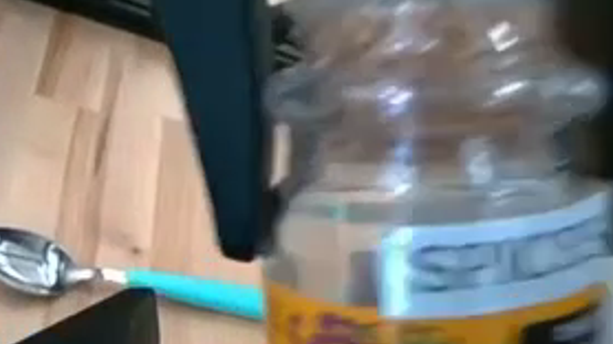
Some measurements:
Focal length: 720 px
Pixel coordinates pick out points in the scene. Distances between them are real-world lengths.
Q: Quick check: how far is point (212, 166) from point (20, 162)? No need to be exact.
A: 40 centimeters
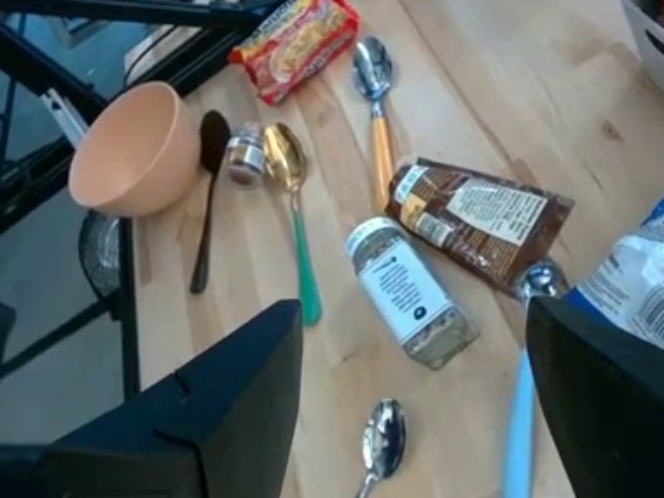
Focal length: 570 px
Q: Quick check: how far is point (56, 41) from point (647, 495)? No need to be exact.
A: 277 centimeters
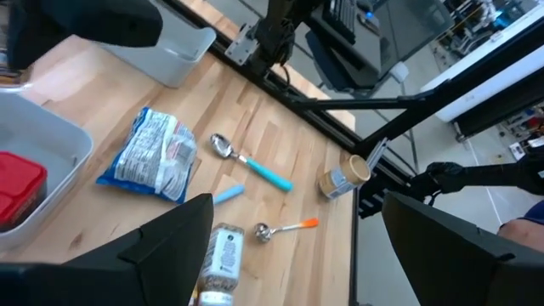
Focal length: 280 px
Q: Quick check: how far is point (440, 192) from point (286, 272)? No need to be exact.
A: 58 centimeters
